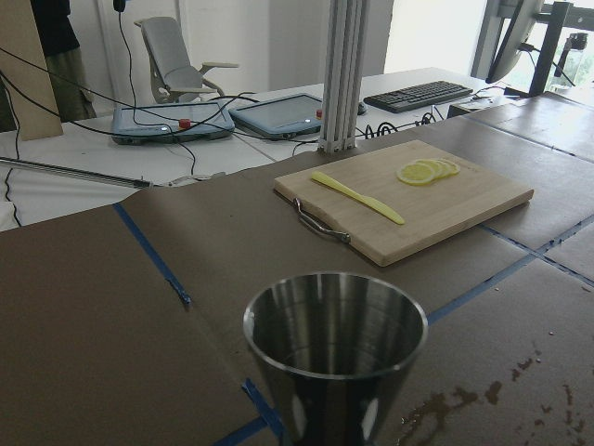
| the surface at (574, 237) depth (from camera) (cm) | 58.3 |
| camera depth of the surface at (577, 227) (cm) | 60.7 |
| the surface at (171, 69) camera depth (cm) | 207.1 |
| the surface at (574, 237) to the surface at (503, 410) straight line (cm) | 33.7 |
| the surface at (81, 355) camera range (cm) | 38.0 |
